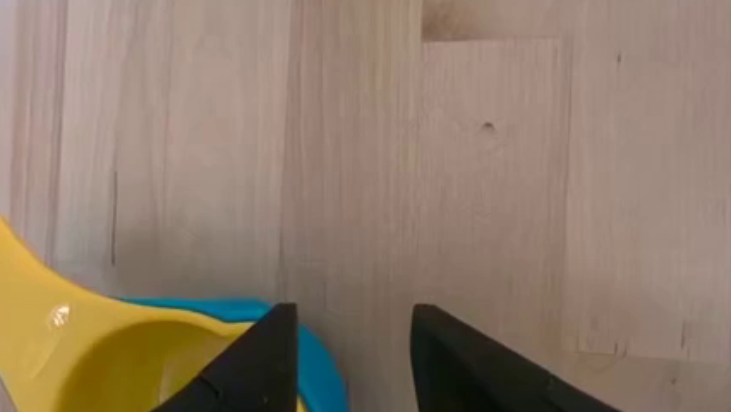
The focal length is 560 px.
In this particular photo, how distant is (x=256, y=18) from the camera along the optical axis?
202 millimetres

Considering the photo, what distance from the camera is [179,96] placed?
205 millimetres

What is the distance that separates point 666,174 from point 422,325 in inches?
4.54

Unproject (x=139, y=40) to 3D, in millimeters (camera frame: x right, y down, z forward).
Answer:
(-87, -64, 209)

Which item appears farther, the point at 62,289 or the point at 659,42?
the point at 659,42

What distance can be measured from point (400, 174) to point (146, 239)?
9.8 centimetres

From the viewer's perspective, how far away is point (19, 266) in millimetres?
151

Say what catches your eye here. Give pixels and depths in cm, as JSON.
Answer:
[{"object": "light blue cup", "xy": [321, 388], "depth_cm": 16.4}]

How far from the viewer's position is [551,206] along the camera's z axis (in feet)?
0.599

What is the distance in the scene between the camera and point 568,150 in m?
0.183

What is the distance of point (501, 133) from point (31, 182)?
18.1 centimetres

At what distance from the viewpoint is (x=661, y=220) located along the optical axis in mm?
177

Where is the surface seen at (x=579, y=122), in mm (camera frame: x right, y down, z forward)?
(66, -26, 183)

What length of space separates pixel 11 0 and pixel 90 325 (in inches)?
6.23

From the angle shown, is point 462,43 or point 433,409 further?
point 462,43

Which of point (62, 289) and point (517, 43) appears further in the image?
point (517, 43)

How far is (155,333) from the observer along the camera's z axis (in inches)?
5.91

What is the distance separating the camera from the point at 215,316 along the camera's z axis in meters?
0.145
